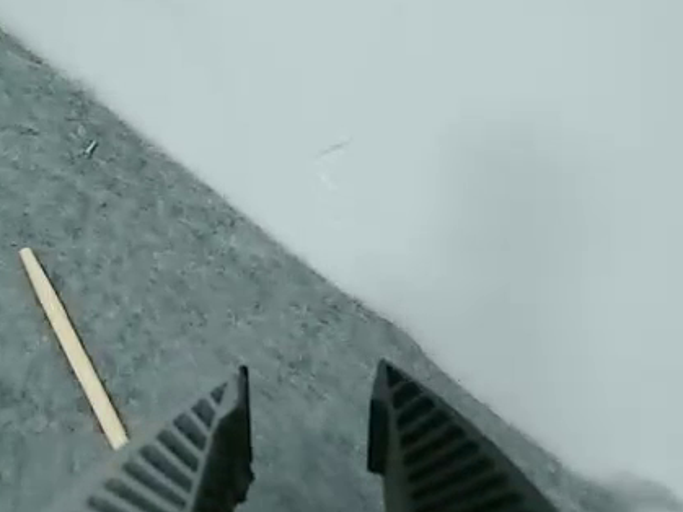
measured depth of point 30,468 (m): 0.220
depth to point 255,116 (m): 0.330
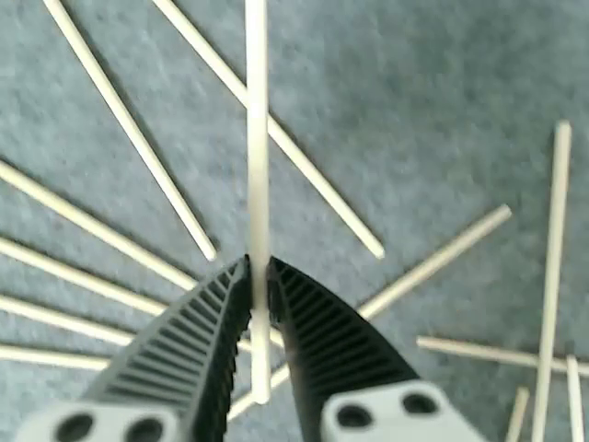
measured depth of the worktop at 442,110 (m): 0.183
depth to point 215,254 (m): 0.209
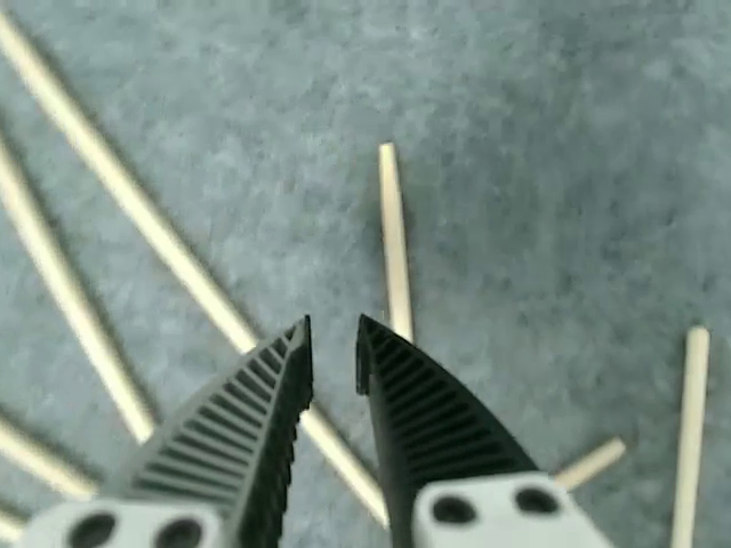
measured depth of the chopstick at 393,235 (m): 0.154
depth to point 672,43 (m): 0.146
